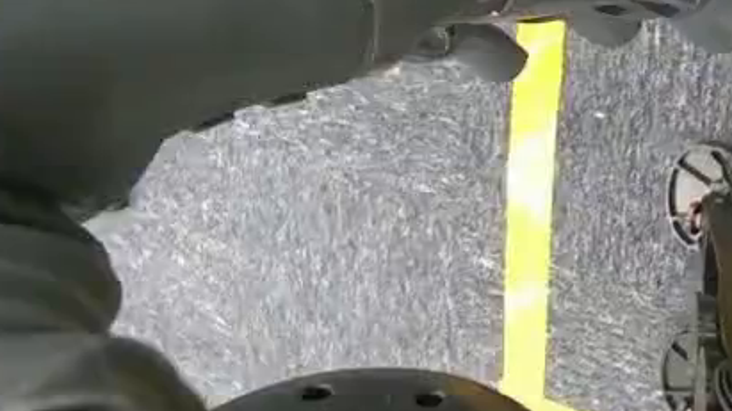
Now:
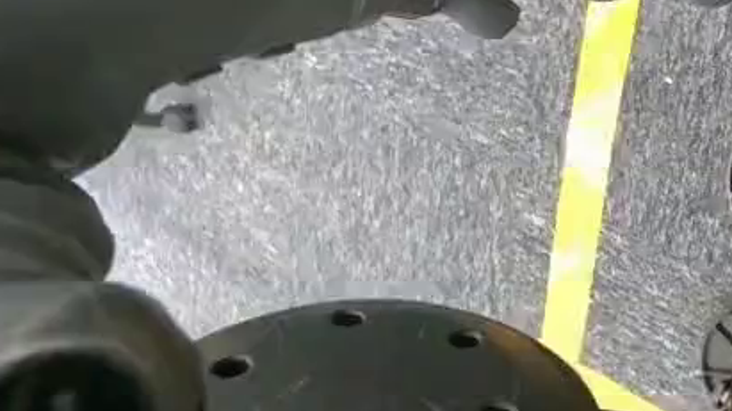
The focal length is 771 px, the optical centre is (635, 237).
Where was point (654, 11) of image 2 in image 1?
[579, 50]
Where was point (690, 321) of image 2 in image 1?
[646, 344]
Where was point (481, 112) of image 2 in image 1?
[420, 163]
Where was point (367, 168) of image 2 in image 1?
[311, 228]
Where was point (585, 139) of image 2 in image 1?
[524, 180]
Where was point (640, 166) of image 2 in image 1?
[581, 200]
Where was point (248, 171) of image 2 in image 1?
[187, 244]
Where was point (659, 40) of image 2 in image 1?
[587, 77]
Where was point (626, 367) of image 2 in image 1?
[589, 396]
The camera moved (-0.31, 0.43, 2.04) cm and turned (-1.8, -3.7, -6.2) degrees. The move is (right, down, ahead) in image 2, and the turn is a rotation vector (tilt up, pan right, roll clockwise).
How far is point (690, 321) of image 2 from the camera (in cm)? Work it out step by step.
In image 1: (646, 344)
Lens distortion: small
Without the rotation = (646, 344) rotated by (1.8, 3.7, 6.2) degrees = (685, 323)
Parallax in x = 685 - 690 = -5 px, too small to triangulate
Depth by eye ~ 67.9 cm
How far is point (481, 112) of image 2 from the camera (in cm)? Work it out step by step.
In image 1: (420, 163)
Lens distortion: small
Without the rotation = (420, 163) rotated by (1.8, 3.7, 6.2) degrees = (482, 120)
Parallax in y = 120 - 112 = 8 px, too small to triangulate
Depth by eye ~ 74.8 cm
